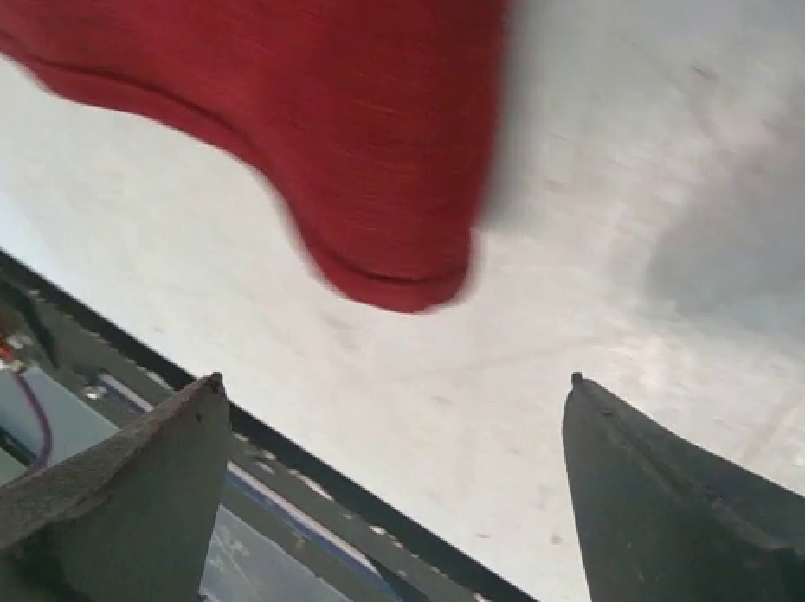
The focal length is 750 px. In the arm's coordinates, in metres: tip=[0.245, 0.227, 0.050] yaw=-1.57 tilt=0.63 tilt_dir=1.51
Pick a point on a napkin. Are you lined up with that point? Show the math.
Napkin: at (217, 45)
Spot straight below the gripper: (494, 277)
Error right in the picture ≈ -0.067 m
Error up in the picture ≈ 0.040 m
Picture right, in the arm's axes = (cos(yaw), sin(yaw)) = (cos(-1.57), sin(-1.57)) = (0.001, -1.000)
Picture up, in the arm's axes = (-sin(yaw), cos(yaw)) = (1.000, 0.001)
Move = error right × picture right + error up × picture up = -0.067 × (0.001, -1.000) + 0.040 × (1.000, 0.001) = (0.040, 0.067) m
Goal = tip + move = (0.245, 0.227) + (0.040, 0.067) = (0.285, 0.294) m
Length of the move = √(0.040² + 0.067²) = 0.078 m
Lined up (within 0.02 m)? 0.078 ≥ 0.02, so no
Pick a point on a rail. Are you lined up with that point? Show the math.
Rail: at (355, 512)
Spot straight below the gripper: (494, 277)
Error right in the picture ≈ -0.053 m
Error up in the picture ≈ -0.190 m
Picture right, in the arm's axes = (cos(yaw), sin(yaw)) = (cos(-1.57), sin(-1.57)) = (0.001, -1.000)
Picture up, in the arm's axes = (-sin(yaw), cos(yaw)) = (1.000, 0.001)
Move = error right × picture right + error up × picture up = -0.053 × (0.001, -1.000) + (-0.190) × (1.000, 0.001) = (-0.190, 0.053) m
Goal = tip + move = (0.245, 0.227) + (-0.190, 0.053) = (0.055, 0.280) m
Length of the move = √((-0.190)² + 0.053²) = 0.197 m
Lined up (within 0.02 m)? 0.197 ≥ 0.02, so no
